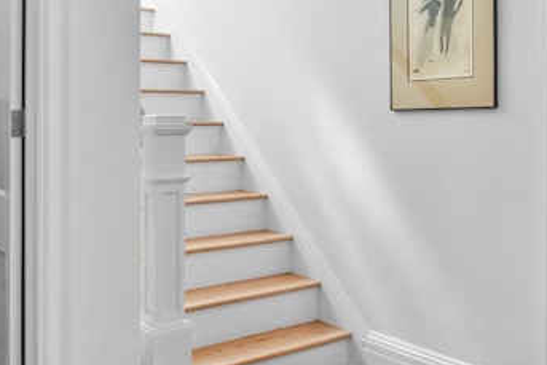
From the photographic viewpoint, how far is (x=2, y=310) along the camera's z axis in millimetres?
2719

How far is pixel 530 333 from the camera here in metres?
2.63

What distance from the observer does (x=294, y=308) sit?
11.6 ft

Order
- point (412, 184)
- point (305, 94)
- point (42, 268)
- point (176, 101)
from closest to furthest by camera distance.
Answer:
point (42, 268)
point (412, 184)
point (305, 94)
point (176, 101)

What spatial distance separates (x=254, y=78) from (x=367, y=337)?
151 centimetres

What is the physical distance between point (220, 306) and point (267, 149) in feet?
3.27

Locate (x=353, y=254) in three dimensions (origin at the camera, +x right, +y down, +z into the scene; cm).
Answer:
(38, 33, 341)

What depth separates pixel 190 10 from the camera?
4.46m

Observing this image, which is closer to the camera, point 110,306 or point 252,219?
point 110,306

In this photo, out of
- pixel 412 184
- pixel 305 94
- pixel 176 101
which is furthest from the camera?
pixel 176 101

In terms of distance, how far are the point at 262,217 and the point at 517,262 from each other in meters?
1.57

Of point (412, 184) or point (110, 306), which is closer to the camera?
point (110, 306)

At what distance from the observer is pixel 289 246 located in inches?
147

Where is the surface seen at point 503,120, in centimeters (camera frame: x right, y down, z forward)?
(86, -23, 266)

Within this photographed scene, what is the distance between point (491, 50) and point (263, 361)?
62.6 inches

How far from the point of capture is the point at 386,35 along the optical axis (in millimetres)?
3140

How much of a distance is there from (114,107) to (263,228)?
1.55 metres

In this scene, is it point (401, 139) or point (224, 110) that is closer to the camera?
point (401, 139)

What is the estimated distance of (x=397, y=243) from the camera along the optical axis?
317cm

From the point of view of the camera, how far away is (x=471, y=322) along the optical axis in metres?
2.86

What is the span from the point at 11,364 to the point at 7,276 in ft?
0.95

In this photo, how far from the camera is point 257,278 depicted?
366cm

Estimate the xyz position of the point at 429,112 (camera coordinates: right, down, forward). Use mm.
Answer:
(649, -291, 2956)
